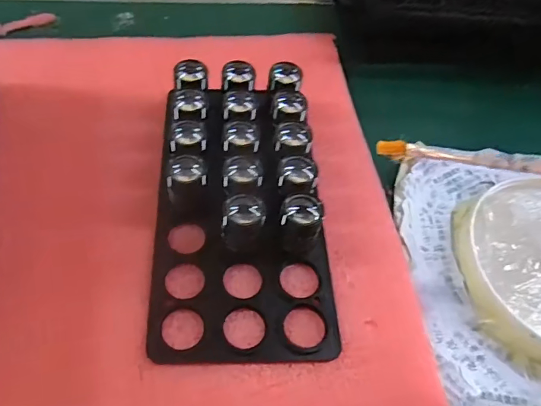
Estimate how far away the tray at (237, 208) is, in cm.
26.0
